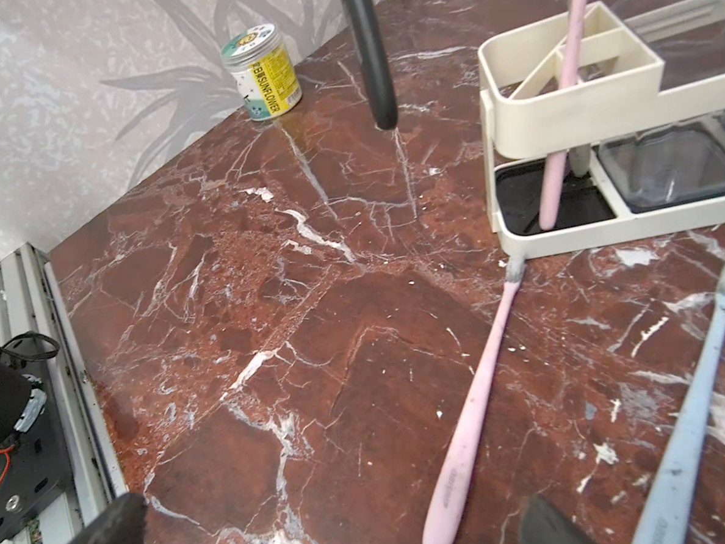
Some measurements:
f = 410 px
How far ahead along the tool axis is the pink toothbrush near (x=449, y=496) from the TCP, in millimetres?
Roughly 79 mm

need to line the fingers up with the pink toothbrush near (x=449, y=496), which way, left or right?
Right

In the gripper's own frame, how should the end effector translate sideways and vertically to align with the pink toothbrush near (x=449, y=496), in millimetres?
61 mm to the right, 99 mm down

